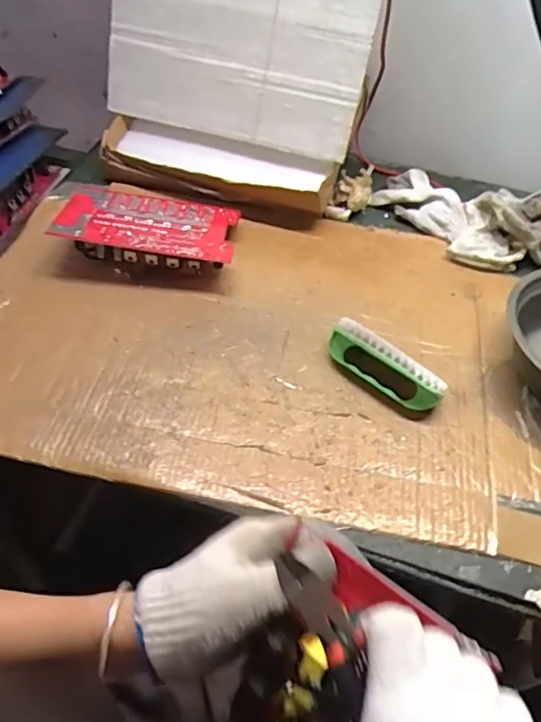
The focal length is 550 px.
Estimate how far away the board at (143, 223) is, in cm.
65.0
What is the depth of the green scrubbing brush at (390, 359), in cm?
54.6
